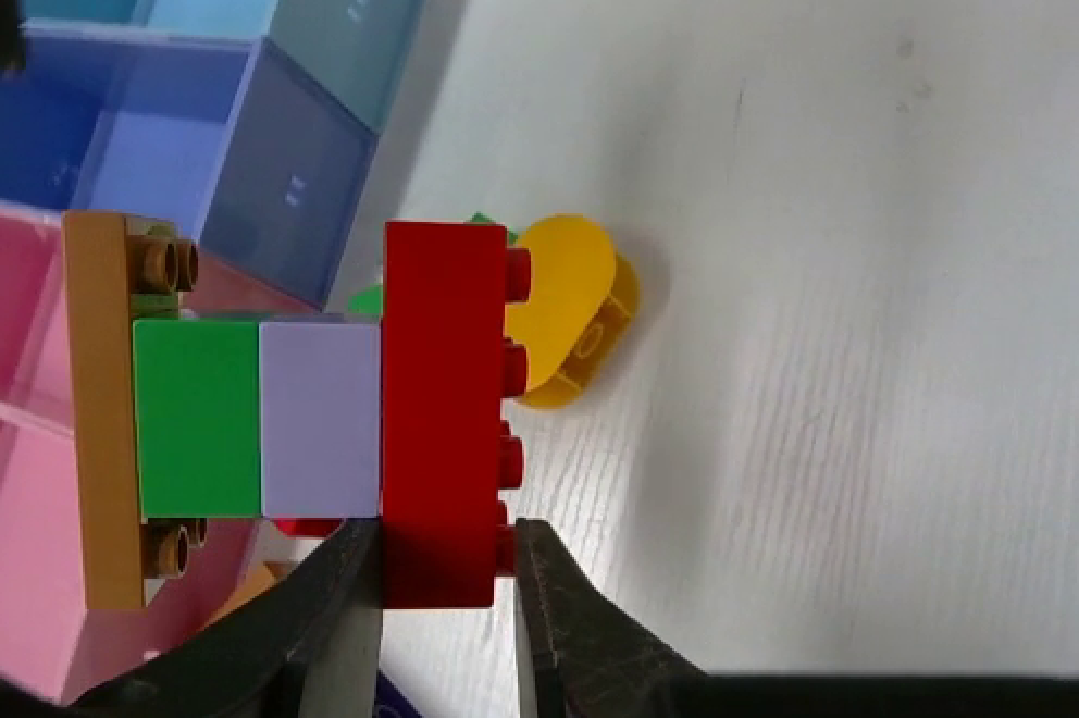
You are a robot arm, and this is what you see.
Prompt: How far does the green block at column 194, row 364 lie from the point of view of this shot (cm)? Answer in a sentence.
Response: The camera is separated from the green block at column 194, row 364 by 13.2 centimetres.

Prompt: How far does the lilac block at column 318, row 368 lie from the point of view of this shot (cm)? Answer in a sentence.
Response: The camera is separated from the lilac block at column 318, row 368 by 13.5 centimetres.

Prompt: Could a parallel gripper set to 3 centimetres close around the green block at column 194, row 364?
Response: yes

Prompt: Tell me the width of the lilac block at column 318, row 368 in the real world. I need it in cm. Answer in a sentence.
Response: Edge to edge, the lilac block at column 318, row 368 spans 1.8 centimetres.

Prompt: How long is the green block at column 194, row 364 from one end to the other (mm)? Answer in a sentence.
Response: The physical length of the green block at column 194, row 364 comes to roughly 32 millimetres.

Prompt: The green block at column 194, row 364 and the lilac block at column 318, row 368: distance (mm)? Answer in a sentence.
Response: From the green block at column 194, row 364 to the lilac block at column 318, row 368 it is 19 millimetres.

